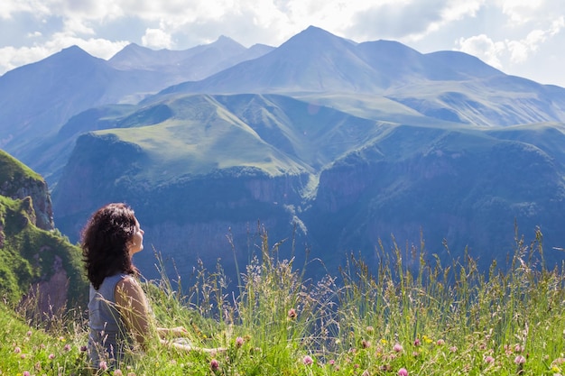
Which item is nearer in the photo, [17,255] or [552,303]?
[552,303]

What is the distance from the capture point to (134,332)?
455 cm

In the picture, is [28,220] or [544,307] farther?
[28,220]

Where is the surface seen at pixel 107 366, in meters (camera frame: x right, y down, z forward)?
(-1.55, 1.58, 4.25)

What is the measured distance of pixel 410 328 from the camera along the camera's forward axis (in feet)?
14.6

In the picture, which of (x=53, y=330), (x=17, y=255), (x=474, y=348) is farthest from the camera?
(x=17, y=255)

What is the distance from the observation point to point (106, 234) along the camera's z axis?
5039 mm

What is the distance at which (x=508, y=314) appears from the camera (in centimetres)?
454

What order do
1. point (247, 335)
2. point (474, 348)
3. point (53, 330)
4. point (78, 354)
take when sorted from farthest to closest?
point (53, 330) > point (78, 354) > point (247, 335) > point (474, 348)

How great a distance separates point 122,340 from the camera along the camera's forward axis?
189 inches

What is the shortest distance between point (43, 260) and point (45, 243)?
380cm

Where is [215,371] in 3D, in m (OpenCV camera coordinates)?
(-0.53, 1.44, 3.79)

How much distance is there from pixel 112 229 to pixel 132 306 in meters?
0.88

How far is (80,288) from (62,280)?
2.71m

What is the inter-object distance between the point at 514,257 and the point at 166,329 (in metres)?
3.35

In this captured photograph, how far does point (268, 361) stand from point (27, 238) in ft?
251

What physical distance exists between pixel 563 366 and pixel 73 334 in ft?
19.3

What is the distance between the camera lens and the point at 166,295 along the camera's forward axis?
500 cm

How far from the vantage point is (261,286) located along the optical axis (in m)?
4.39

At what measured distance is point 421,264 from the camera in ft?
13.9

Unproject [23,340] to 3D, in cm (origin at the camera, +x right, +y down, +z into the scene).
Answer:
(-313, 184, 579)

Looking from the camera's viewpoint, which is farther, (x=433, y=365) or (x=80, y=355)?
(x=80, y=355)

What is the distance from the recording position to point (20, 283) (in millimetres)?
62781
